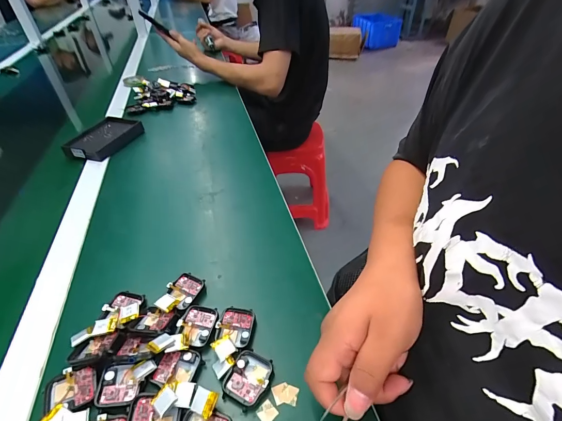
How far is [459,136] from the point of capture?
0.246 metres

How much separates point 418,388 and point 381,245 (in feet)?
0.402

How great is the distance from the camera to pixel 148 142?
24.88 inches

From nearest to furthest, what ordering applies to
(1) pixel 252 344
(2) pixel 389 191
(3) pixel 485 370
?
1. (3) pixel 485 370
2. (1) pixel 252 344
3. (2) pixel 389 191

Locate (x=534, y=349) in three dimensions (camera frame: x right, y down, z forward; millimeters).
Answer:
(159, 87, 186)

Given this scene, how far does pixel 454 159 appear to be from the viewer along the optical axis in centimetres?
24.6

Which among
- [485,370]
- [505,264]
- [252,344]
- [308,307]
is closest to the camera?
[505,264]

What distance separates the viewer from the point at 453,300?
23.6cm

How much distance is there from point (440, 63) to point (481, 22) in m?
0.057

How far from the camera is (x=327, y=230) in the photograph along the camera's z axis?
1472 mm

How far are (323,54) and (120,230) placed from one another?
85.6 centimetres

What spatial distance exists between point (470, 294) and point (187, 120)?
26.31 inches

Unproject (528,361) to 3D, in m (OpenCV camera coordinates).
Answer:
(0.159, 0.097, 0.190)

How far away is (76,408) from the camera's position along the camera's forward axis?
25.7 centimetres

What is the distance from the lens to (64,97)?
5.004 feet

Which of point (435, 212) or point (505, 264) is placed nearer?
point (505, 264)

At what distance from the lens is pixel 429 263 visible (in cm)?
24.9

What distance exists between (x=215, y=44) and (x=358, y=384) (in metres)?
1.332

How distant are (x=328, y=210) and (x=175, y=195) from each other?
1.056m

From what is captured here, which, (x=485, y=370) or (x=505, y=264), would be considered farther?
(x=485, y=370)

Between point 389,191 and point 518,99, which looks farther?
point 389,191

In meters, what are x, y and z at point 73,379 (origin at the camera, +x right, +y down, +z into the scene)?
(-0.195, 0.159, 0.278)

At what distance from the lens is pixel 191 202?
0.483 metres
